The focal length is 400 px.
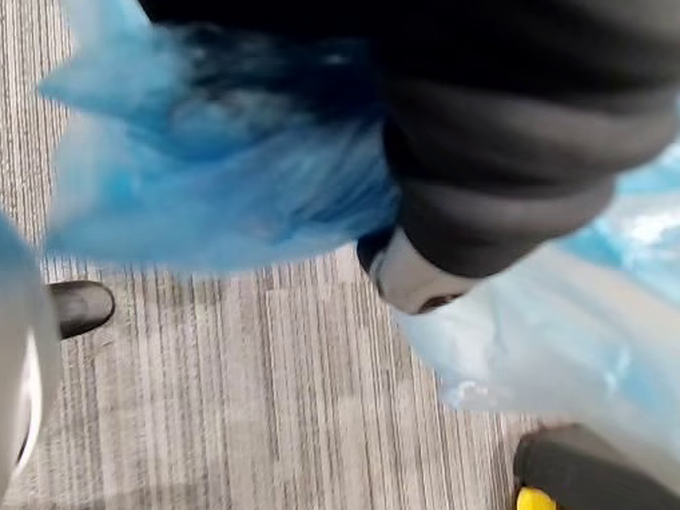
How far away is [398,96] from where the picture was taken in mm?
61

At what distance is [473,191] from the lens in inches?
2.42

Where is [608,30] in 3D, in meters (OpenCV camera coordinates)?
(0.028, -0.024, 0.042)

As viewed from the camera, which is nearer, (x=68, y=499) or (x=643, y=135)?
(x=643, y=135)

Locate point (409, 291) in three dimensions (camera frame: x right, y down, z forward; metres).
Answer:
(0.018, 0.010, 0.105)

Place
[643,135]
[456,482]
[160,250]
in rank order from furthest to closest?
[456,482], [160,250], [643,135]

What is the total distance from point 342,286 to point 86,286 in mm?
360

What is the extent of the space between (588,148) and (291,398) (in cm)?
62.3

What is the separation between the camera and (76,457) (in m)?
0.520

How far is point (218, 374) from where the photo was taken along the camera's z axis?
1.916ft

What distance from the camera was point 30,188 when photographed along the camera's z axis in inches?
20.92

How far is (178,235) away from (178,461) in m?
0.554

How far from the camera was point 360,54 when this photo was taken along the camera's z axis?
0.276ft

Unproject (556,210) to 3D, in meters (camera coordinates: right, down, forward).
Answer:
(0.034, -0.007, 0.062)

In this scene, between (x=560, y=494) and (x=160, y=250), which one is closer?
(x=160, y=250)

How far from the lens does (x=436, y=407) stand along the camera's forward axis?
71.3cm

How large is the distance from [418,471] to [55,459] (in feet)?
1.765

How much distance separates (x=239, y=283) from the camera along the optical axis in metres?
0.605

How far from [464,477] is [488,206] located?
2.632 ft

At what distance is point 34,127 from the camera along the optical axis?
543 mm

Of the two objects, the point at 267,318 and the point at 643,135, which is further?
the point at 267,318

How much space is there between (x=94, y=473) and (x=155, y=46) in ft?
2.020

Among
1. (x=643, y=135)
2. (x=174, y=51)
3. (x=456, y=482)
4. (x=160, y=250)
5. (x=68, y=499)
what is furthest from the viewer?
(x=456, y=482)
